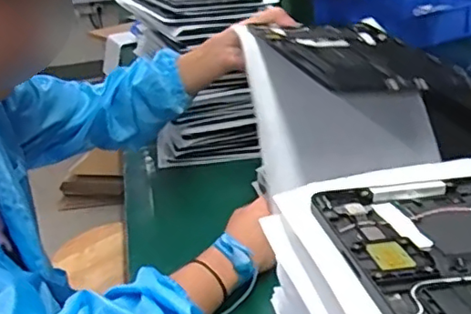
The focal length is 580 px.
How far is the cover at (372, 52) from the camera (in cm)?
64.1
